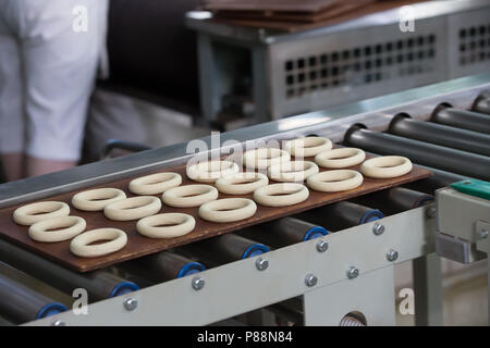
Operator: how far is the perforated metal panel @ (354,65) from the metal support leg @ (354,300) in real life
Answer in meters.
Robot: 2.31 m
Operator: how far is the point at (285,27) from the silver metal panel @ (264,282) in real life
Answer in meters.
Robot: 2.12 m
Operator: how far is the raw dough ring @ (98,248) from the point at (13,247) in real life
Answer in meters.
Robot: 0.22 m
Operator: how far is the point at (41,35) from the point at (71,276) in real life
Answer in meters.
Robot: 2.16 m
Operator: Does the perforated metal panel @ (354,65) appear closer to the camera than the raw dough ring @ (98,248) in this picture?
Robot: no
